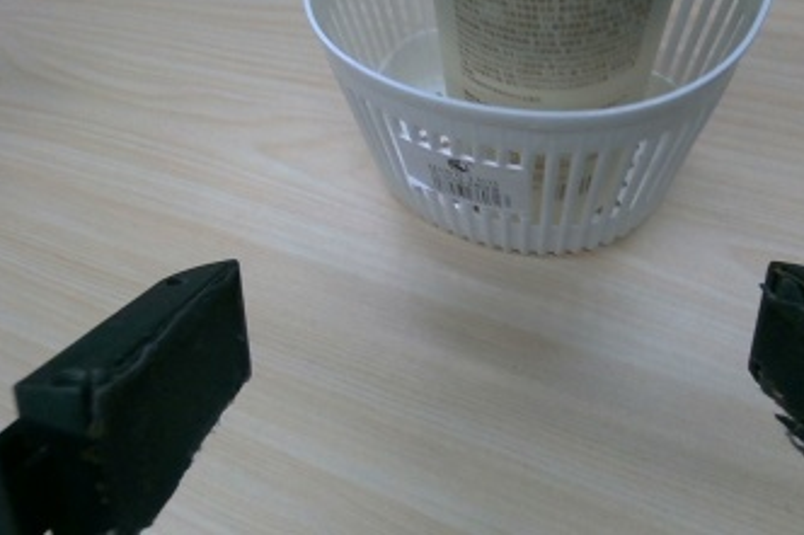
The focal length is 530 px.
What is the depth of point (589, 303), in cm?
22.9
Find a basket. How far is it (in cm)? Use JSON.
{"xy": [519, 185], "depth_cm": 19.3}
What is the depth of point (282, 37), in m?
0.33
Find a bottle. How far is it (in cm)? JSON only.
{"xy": [558, 27], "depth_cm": 16.1}
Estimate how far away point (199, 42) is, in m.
0.34
